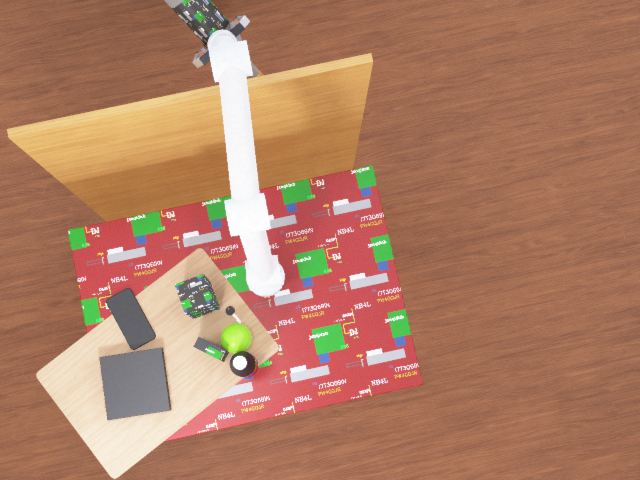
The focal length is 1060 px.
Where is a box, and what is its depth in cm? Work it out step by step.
Position in the image: (135, 383)
Opposite edges: (103, 388), (166, 379)
Size in pixels = √((166 - 103)² + (388 - 379)²) = 64 px
Actual size ≈ 15.3 cm
Distance = focal length × actual size / size in pixels = 1060 × 15.3 / 64 = 253.4 cm
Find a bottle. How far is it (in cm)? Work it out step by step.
Position in the image: (243, 364)
Opposite edges: (244, 351), (244, 377)
Size in pixels = 377 - 351 = 26 px
Actual size ≈ 6.1 cm
Distance = focal length × actual size / size in pixels = 1060 × 6.1 / 26 = 248.7 cm
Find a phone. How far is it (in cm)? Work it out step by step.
Position in the image: (131, 318)
Opposite edges: (117, 293), (144, 344)
Size in pixels = √((144 - 117)² + (344 - 293)²) = 58 px
Actual size ≈ 14.5 cm
Distance = focal length × actual size / size in pixels = 1060 × 14.5 / 58 = 265.0 cm
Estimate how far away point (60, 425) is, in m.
3.452
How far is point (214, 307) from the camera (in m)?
2.551
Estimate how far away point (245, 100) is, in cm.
212.7
